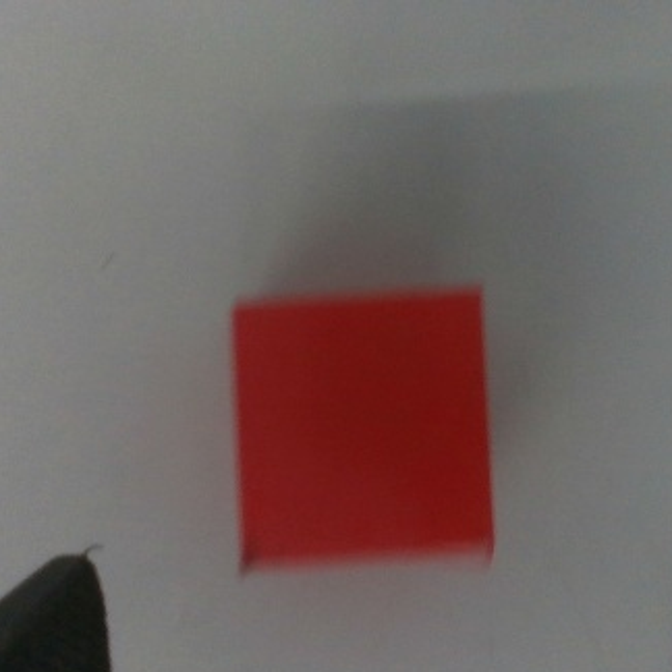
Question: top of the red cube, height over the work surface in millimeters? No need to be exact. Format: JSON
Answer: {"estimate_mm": 56}

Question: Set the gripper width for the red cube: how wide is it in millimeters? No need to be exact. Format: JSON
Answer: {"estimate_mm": 47}

